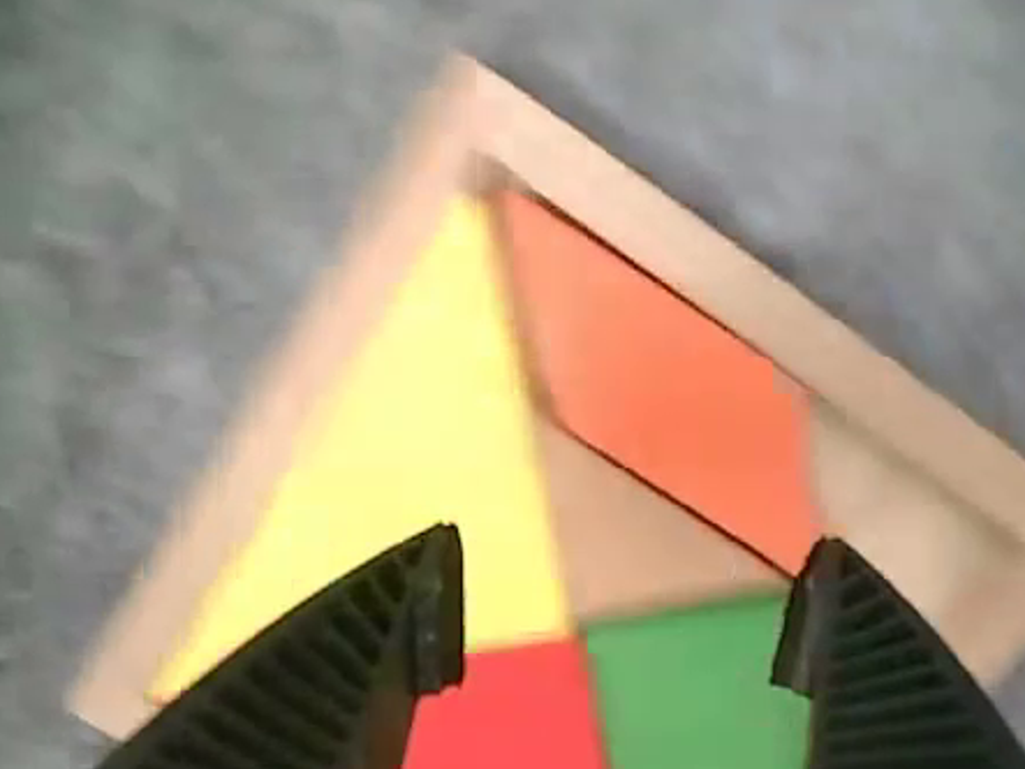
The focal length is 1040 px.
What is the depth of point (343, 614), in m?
0.109
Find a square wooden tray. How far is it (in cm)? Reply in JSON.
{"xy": [470, 98], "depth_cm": 14.5}
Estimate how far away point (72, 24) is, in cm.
14.8
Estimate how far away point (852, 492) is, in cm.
16.9
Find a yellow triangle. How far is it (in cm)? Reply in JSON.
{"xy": [401, 441], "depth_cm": 15.7}
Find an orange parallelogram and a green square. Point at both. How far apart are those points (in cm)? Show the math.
Orange parallelogram: pixel (665, 383), depth ≈ 15.5 cm
Green square: pixel (688, 702), depth ≈ 16.9 cm
Gap in the image plane ≈ 5.2 cm
Depth gap = 16.9 − 15.5 = 1.4 cm
Distance = √(gap in the image plane² + depth gap²) = √(5.2² + 1.4²) = 5.4 cm
